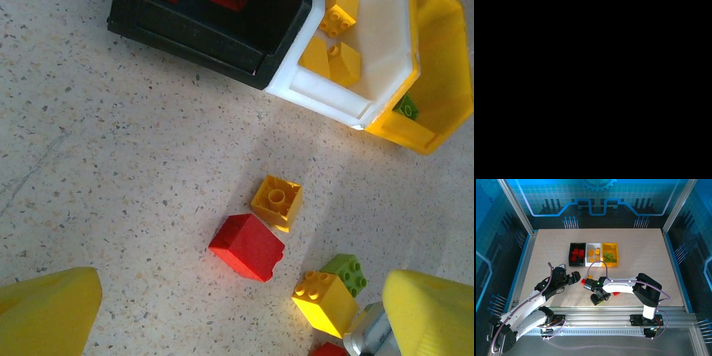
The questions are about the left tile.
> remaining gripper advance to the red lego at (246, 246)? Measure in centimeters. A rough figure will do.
Roughly 9 centimetres
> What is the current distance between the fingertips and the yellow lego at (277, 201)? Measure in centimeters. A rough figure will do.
Roughly 15 centimetres
